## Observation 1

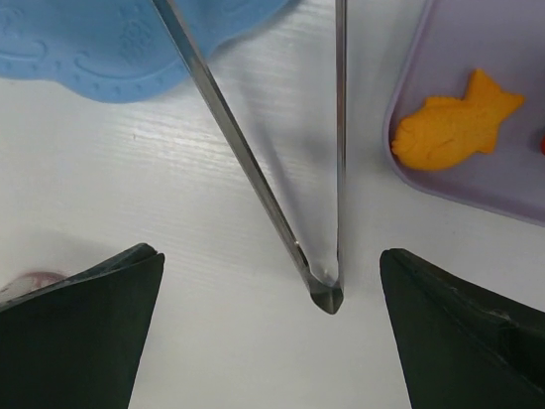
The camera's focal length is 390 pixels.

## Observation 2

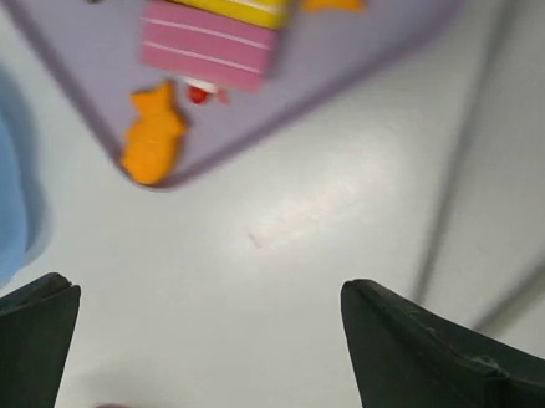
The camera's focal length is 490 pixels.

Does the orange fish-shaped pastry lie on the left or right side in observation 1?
Right
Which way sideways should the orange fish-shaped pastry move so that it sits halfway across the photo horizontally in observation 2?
Right
